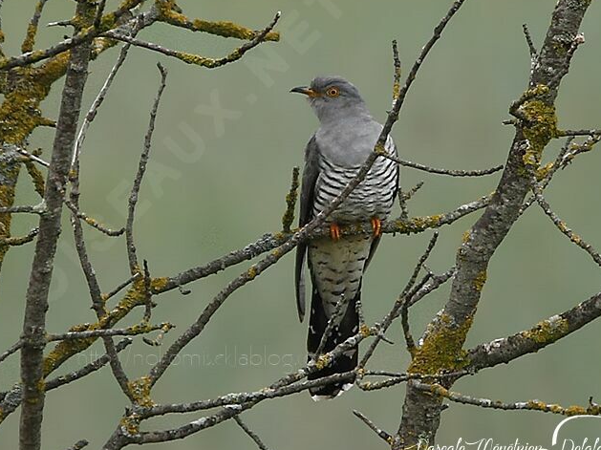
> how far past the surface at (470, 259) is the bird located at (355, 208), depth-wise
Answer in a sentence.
Seen from the camera, the bird located at (355, 208) lies further off than the surface at (470, 259) by about 0.46 metres.
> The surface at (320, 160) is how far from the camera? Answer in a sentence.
The camera is separated from the surface at (320, 160) by 1.51 metres.
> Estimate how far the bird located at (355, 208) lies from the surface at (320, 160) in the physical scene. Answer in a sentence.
In the real scene, the surface at (320, 160) and the bird located at (355, 208) are separated by 0.07 metres, point to point.
